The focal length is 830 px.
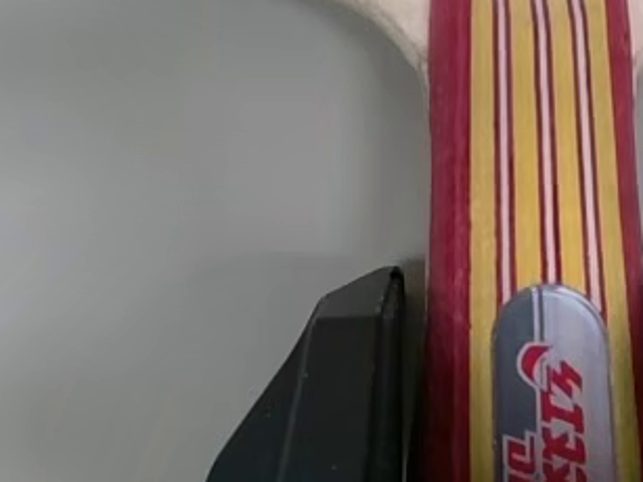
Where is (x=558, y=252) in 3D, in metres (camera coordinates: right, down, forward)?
(0.024, 0.001, 0.081)

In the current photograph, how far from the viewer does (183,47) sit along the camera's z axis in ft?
0.38

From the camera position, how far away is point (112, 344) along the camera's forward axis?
0.10 metres

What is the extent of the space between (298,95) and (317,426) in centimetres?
6.0

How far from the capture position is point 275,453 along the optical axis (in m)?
0.07

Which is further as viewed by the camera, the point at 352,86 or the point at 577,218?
the point at 352,86

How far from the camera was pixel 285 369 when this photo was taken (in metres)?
0.07

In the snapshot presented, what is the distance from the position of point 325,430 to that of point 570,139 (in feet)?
0.14

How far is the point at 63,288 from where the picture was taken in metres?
0.11

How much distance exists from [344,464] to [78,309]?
54mm

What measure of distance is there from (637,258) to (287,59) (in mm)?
57

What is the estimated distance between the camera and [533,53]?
8.9 centimetres

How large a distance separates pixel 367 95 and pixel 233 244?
0.090 feet

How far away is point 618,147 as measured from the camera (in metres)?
0.09

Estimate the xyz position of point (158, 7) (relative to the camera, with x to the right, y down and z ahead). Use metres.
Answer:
(-0.022, -0.033, 0.118)

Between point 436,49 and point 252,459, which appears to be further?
point 436,49

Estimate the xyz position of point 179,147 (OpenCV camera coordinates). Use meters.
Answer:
(-0.019, -0.012, 0.112)

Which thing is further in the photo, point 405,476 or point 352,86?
point 352,86

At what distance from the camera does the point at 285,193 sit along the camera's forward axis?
0.11 metres

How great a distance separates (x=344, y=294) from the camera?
8.4 cm
